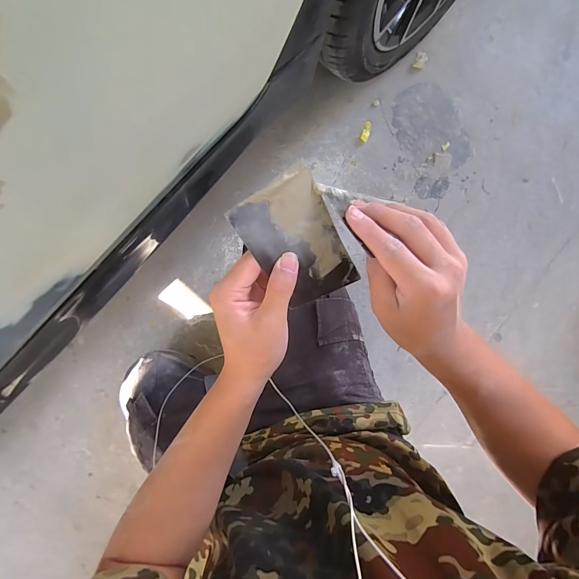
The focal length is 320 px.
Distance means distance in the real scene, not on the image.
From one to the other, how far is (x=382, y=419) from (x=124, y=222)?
48.1cm

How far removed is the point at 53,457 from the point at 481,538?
0.954 meters

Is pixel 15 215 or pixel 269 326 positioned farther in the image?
pixel 15 215

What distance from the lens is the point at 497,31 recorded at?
83.9 cm

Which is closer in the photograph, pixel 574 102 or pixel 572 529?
pixel 572 529

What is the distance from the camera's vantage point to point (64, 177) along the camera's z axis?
330 millimetres

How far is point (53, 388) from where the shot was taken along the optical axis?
0.812 m

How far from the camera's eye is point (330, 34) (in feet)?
1.856

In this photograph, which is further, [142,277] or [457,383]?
[142,277]

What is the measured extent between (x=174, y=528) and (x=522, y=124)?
111.3cm

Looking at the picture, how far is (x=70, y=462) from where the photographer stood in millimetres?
801

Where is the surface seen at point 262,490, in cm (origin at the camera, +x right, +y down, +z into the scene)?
(-3.2, 23.6, 37.2)

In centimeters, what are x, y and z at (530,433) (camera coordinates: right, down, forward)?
(21.7, 13.0, 28.6)

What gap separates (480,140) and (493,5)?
14.17 inches

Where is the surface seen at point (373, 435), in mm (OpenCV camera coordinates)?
(116, 202, 436)

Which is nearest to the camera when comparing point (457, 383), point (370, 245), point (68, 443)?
point (370, 245)

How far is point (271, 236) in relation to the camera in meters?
0.259

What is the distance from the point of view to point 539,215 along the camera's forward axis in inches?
32.63

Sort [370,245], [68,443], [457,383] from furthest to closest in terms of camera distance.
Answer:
[68,443], [457,383], [370,245]

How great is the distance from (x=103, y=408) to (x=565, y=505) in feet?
2.938

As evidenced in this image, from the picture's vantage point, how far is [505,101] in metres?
0.835

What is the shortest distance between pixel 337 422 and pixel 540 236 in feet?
2.530

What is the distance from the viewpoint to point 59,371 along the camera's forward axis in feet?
2.670
